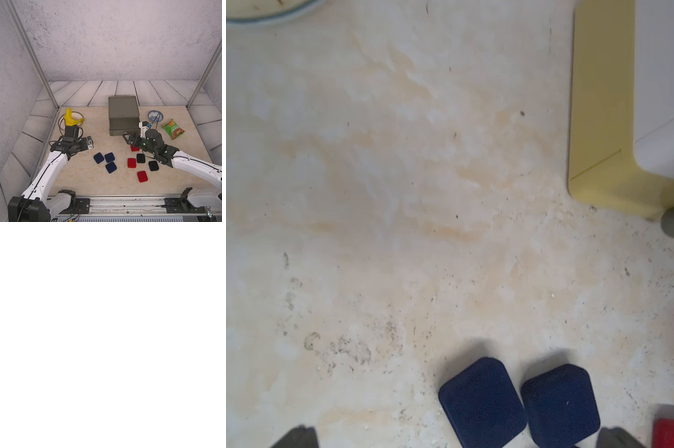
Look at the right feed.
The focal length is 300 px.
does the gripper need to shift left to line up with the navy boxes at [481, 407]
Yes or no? No.
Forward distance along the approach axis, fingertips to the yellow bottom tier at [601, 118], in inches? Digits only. 8.6
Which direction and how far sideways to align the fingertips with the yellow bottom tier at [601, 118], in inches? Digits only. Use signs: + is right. 5.1
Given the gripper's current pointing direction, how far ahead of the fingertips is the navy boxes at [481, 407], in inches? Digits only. 3.7
